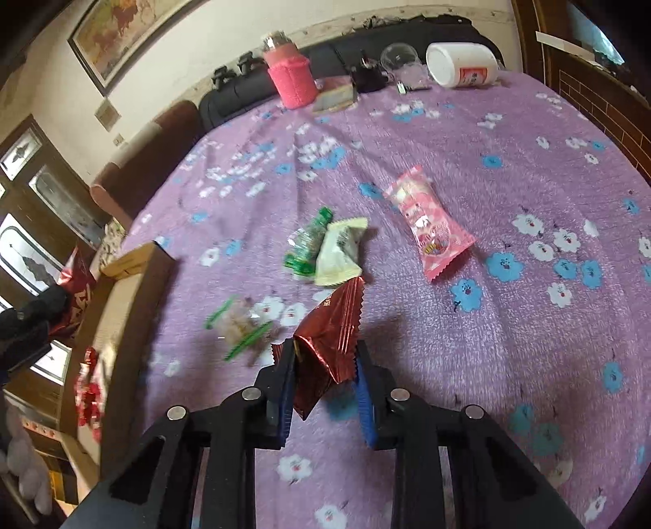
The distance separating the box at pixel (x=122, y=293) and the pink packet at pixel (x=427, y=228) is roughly 41 cm.
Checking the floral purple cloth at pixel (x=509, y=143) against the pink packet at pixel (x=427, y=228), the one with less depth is the pink packet.
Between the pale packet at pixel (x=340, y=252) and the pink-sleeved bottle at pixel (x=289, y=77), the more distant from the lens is the pink-sleeved bottle.
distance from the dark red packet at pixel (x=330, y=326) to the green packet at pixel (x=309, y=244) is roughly 9 cm
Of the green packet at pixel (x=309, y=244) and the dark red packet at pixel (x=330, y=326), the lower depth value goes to the dark red packet.
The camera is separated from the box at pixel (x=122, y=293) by 30 cm.
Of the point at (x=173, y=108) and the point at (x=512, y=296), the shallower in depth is the point at (x=512, y=296).
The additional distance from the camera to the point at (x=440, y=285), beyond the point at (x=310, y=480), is 3 cm.
